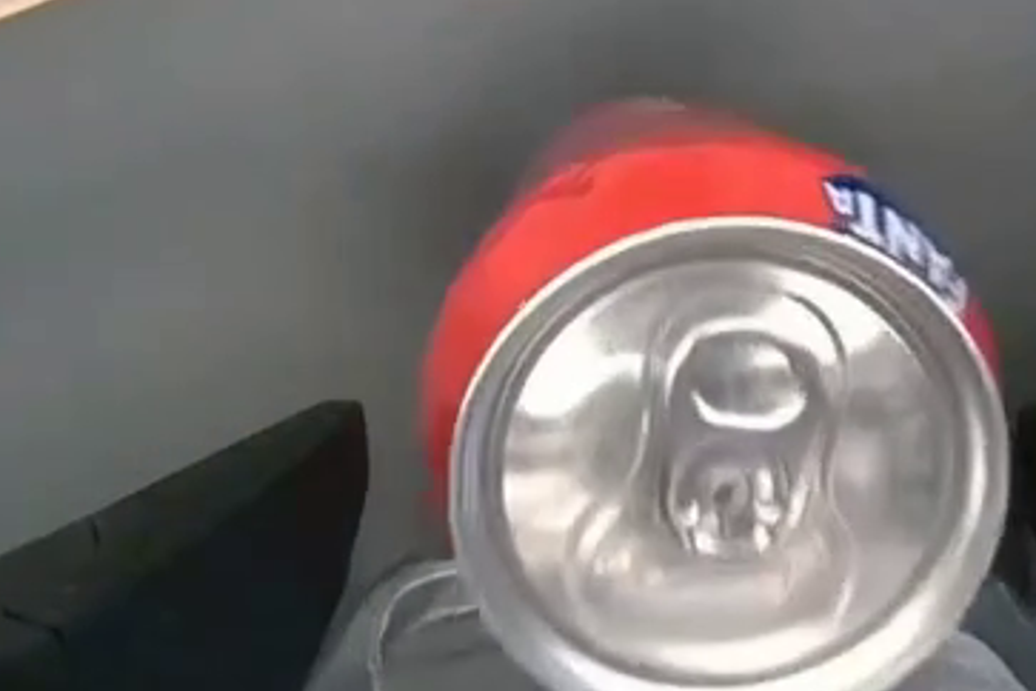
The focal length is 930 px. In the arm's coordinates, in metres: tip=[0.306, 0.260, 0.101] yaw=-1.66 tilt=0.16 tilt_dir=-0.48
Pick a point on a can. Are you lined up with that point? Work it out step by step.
Can: at (714, 406)
Where the gripper would land: (709, 443)
Error right in the image ≈ -0.002 m
Error up in the image ≈ 0.012 m
Image right, in the arm's axes = (cos(yaw), sin(yaw)) = (cos(-1.66), sin(-1.66)) = (-0.089, -0.996)
Image up, in the arm's axes = (-sin(yaw), cos(yaw)) = (0.996, -0.089)
Move = error right × image right + error up × image up = -0.002 × (-0.089, -0.996) + 0.012 × (0.996, -0.089) = (0.012, 0.001) m
Goal = tip + move = (0.306, 0.260) + (0.012, 0.001) = (0.318, 0.261) m
Distance to move = √(0.012² + 0.001²) = 0.012 m
Lined up (within 0.02 m)? 0.012 < 0.02, so yes
